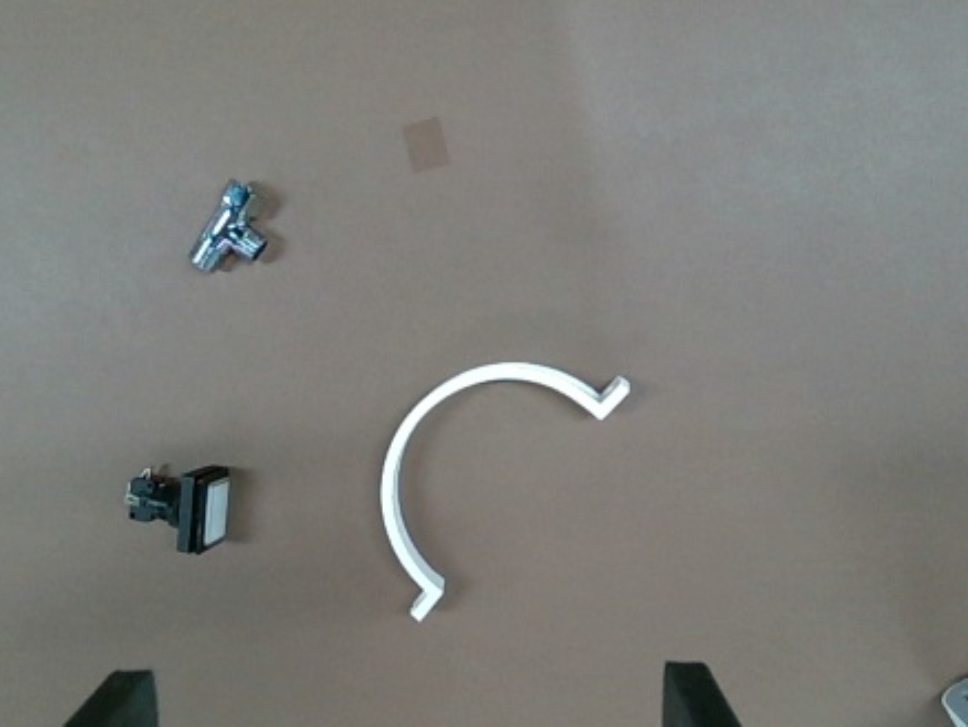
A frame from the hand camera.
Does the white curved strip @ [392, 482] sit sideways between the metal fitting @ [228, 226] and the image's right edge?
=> Yes.
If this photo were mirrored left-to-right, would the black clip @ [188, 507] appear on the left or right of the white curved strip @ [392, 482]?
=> Right.
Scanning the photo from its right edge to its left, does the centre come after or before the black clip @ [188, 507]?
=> Before.
